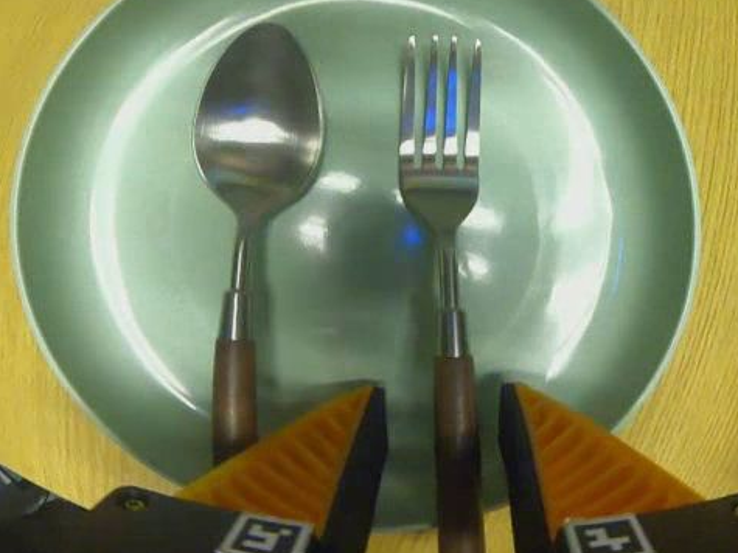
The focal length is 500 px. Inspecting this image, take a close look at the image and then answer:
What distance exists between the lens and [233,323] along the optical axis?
0.431 feet

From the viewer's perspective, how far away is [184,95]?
0.467 feet

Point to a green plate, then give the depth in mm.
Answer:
(538, 20), 130 mm

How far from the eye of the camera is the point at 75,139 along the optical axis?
13.3 centimetres

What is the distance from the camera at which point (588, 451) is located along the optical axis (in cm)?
10.4

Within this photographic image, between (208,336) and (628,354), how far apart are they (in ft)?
0.427

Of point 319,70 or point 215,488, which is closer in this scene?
point 215,488

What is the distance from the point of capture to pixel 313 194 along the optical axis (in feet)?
0.490

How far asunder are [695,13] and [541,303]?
0.160 m

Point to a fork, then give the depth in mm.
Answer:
(440, 145), 144 mm

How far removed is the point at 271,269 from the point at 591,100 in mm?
117

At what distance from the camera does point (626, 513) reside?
7.8 cm

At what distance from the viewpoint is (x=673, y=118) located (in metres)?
0.122

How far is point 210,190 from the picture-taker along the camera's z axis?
149 mm

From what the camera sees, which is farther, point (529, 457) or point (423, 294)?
point (423, 294)

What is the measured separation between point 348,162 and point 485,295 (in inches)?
2.47

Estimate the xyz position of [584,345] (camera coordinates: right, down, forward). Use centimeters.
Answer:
(6.7, 2.8, 15.0)

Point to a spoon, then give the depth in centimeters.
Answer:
(255,129), 13.3 centimeters

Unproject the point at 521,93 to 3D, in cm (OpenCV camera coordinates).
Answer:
(4.7, -6.5, 14.2)

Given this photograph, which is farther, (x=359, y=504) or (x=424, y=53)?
(x=424, y=53)
